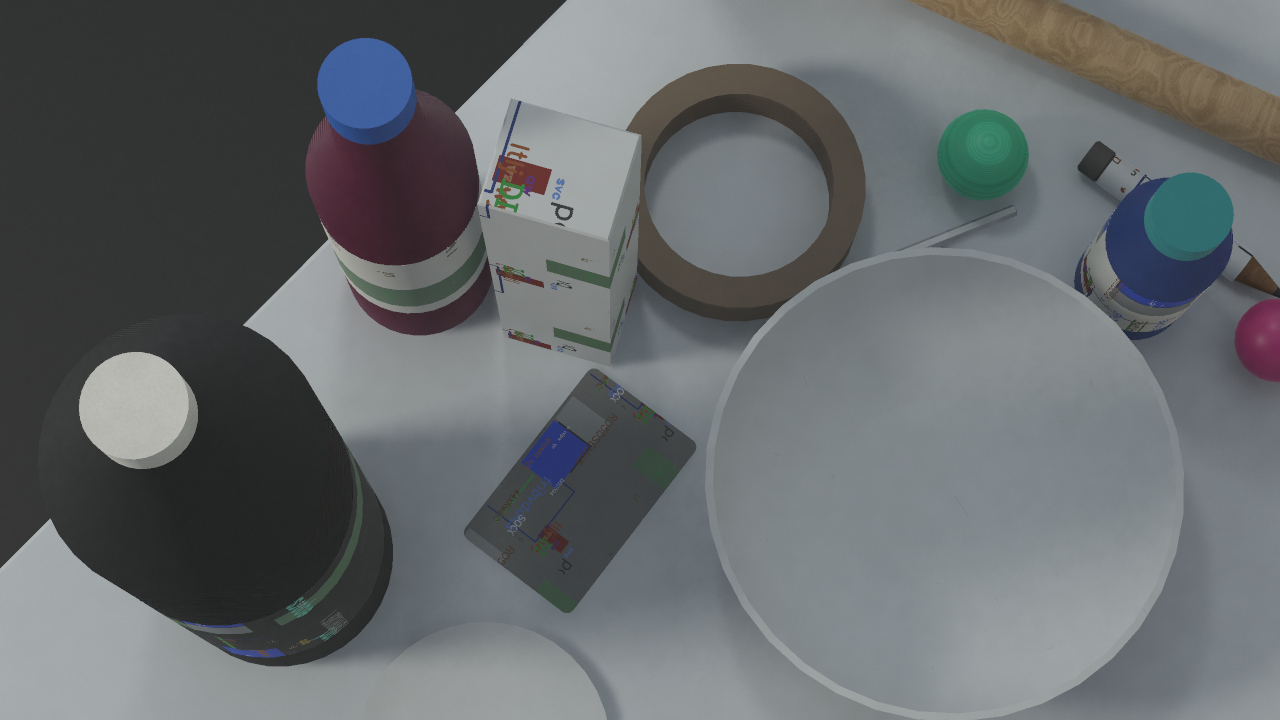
farther from camera (point 451,6 vs the bowl near 944,484): Point 451,6.
point 559,669 depth value: 0.97 m.
the bottle near 1158,252 distance from lens: 0.92 m.
point 1092,367 depth estimate: 0.98 m.
depth of point 767,311: 1.00 m.
line length point 559,669 to point 890,454: 0.16 m.
